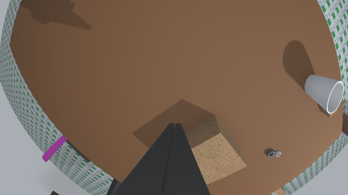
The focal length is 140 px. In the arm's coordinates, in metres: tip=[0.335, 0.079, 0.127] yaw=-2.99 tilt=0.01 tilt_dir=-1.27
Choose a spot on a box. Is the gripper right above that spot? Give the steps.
Box: at (214, 150)
Spot straight below the gripper: (182, 76)
Error right in the image ≈ 0.067 m
Error up in the image ≈ -0.135 m
Image right, in the arm's axes = (cos(yaw), sin(yaw)) = (cos(-2.99), sin(-2.99)) = (-0.989, -0.151)
Image up, in the arm's axes = (-sin(yaw), cos(yaw)) = (0.151, -0.989)
Move = error right × image right + error up × image up = 0.067 × (-0.989, -0.151) + (-0.135) × (0.151, -0.989) = (-0.087, 0.123) m
Target = tip + move = (0.335, 0.079) + (-0.087, 0.123) = (0.248, 0.202) m
Length of the move = √((-0.087)² + 0.123²) = 0.151 m
Lined up (within 0.02 m)? 0.151 ≥ 0.02, so no
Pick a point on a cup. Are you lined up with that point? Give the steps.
Cup: at (323, 91)
Spot straight below the gripper: (182, 76)
Error right in the image ≈ 0.322 m
Error up in the image ≈ -0.001 m
Image right, in the arm's axes = (cos(yaw), sin(yaw)) = (cos(-2.99), sin(-2.99)) = (-0.989, -0.151)
Image up, in the arm's axes = (-sin(yaw), cos(yaw)) = (0.151, -0.989)
Move = error right × image right + error up × image up = 0.322 × (-0.989, -0.151) + (-0.001) × (0.151, -0.989) = (-0.319, -0.048) m
Target = tip + move = (0.335, 0.079) + (-0.319, -0.048) = (0.016, 0.031) m
Length of the move = √((-0.319)² + (-0.048)²) = 0.323 m
Lined up (within 0.02 m)? 0.323 ≥ 0.02, so no
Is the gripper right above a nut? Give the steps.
Nut: at (270, 152)
Spot straight below the gripper: (182, 76)
Error right in the image ≈ 0.271 m
Error up in the image ≈ -0.231 m
Image right, in the arm's axes = (cos(yaw), sin(yaw)) = (cos(-2.99), sin(-2.99)) = (-0.989, -0.151)
Image up, in the arm's axes = (-sin(yaw), cos(yaw)) = (0.151, -0.989)
Move = error right × image right + error up × image up = 0.271 × (-0.989, -0.151) + (-0.231) × (0.151, -0.989) = (-0.303, 0.188) m
Target = tip + move = (0.335, 0.079) + (-0.303, 0.188) = (0.032, 0.267) m
Length of the move = √((-0.303)² + 0.188²) = 0.357 m
Lined up (within 0.02 m)? 0.357 ≥ 0.02, so no
